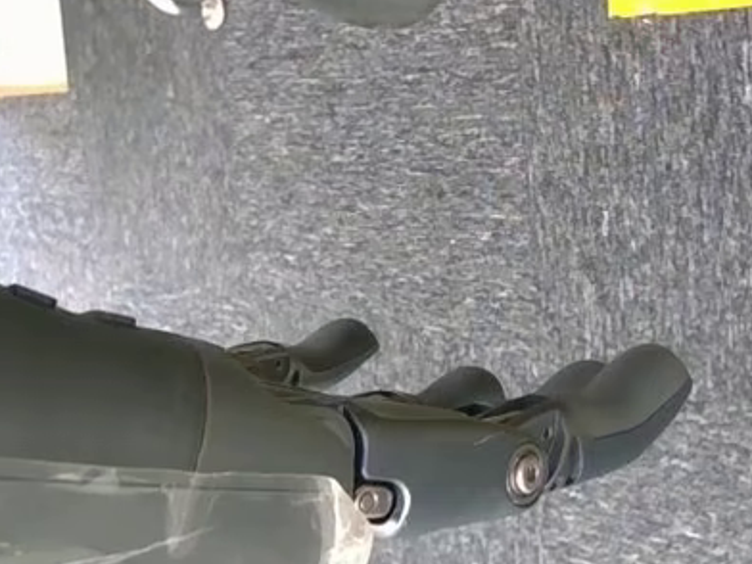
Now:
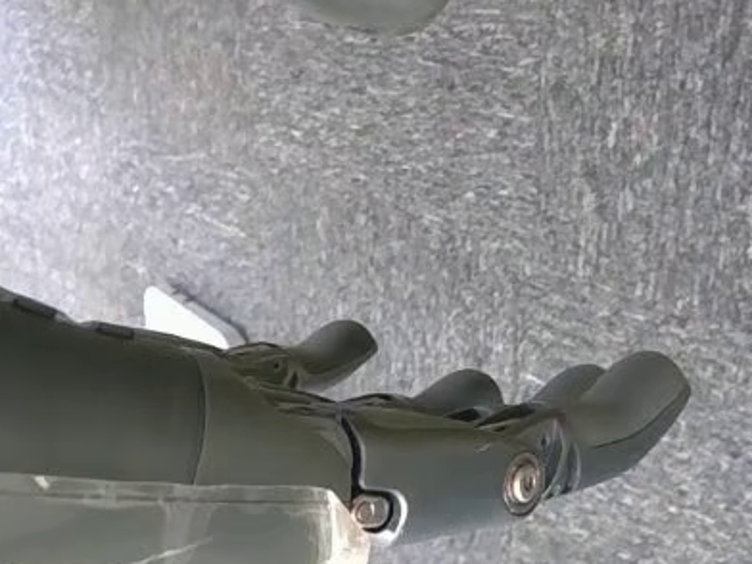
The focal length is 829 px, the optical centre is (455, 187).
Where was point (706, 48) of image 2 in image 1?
[687, 128]
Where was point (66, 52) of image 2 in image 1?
[56, 202]
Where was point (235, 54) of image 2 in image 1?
[224, 185]
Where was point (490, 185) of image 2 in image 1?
[488, 288]
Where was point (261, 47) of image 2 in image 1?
[250, 175]
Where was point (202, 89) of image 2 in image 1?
[193, 223]
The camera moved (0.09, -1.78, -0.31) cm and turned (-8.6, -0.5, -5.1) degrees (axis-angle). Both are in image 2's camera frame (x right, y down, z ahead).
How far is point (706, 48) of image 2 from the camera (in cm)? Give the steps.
Same point in image 1: (687, 128)
Lens distortion: small
With the camera's turn undone = (687, 128) rotated by (8.6, 0.5, 5.1) degrees = (710, 22)
Disparity in y = 22 - 48 = -26 px
Pixels from centre = 22 - 187 = -165 px
Depth = (focal length * move down - pixels from centre * move ahead) / disparity = (829 * (-1.78) - (-165) * (-0.31)) / (-26) = (-1475.62 - 51.15) / (-26) = -1526.77 / (-26) = 58.7 cm
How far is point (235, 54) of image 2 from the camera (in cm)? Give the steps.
Same point in image 1: (224, 185)
Lens distortion: small
With the camera's turn undone = (224, 185) rotated by (8.6, 0.5, 5.1) degrees = (235, 39)
Disparity in y = 39 - 54 = -15 px
Pixels from centre = 39 - 187 = -148 px
Depth = (focal length * move down - pixels from centre * move ahead) / disparity = (829 * (-1.78) - (-148) * (-0.31)) / (-15) = (-1475.62 - 45.88) / (-15) = -1521.5 / (-15) = 101.4 cm
